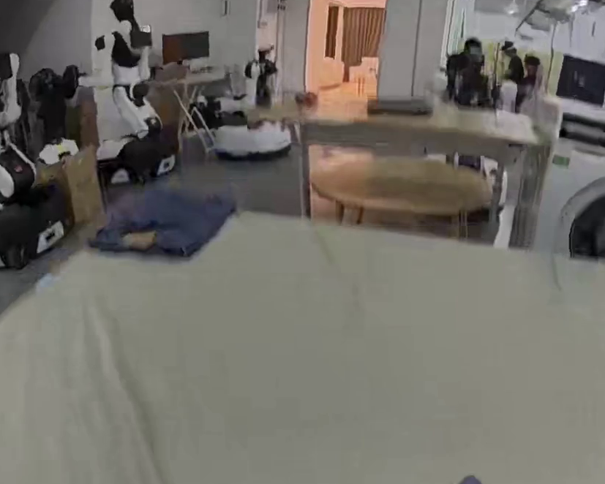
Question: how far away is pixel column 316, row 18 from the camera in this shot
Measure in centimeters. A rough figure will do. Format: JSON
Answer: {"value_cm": 602}

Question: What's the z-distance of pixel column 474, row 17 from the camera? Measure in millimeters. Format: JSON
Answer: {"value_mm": 6320}

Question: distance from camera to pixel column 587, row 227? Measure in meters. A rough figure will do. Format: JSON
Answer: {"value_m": 1.10}

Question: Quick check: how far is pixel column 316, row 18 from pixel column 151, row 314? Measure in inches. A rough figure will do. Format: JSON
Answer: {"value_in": 253}

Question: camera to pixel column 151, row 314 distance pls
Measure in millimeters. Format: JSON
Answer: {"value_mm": 639}

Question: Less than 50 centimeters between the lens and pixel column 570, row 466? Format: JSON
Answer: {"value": true}

